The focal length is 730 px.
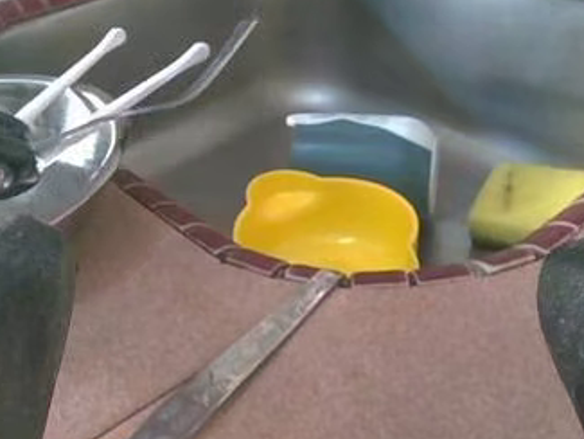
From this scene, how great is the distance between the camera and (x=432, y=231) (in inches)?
19.72

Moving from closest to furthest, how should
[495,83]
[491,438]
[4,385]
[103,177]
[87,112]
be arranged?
[4,385] < [491,438] < [103,177] < [87,112] < [495,83]

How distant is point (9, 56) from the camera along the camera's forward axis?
1.586ft

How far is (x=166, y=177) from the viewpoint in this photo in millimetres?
572

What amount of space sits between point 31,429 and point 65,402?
12.0 cm

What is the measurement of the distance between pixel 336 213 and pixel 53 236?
37.1 cm

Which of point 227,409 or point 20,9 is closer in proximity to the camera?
point 227,409

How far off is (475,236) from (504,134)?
9.3cm

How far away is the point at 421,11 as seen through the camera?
1.785 ft

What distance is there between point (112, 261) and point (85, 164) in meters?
0.038

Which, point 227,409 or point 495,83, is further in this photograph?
point 495,83

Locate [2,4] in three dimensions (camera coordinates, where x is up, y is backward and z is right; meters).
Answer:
(0.149, -0.491, -0.201)

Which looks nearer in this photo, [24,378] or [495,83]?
[24,378]

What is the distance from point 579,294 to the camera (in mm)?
88

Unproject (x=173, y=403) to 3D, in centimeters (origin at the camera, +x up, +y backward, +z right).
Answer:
(-4.8, -18.7, -3.1)

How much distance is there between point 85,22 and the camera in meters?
0.520

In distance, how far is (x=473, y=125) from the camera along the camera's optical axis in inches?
21.66

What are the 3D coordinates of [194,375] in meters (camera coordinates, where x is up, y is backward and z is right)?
(-0.042, -0.196, -0.027)

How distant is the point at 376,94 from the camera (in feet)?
1.989

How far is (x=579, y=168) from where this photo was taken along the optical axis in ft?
1.633

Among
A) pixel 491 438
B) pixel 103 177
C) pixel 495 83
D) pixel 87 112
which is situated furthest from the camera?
pixel 495 83

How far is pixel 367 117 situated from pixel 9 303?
42.8 cm

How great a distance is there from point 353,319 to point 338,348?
0.040 feet
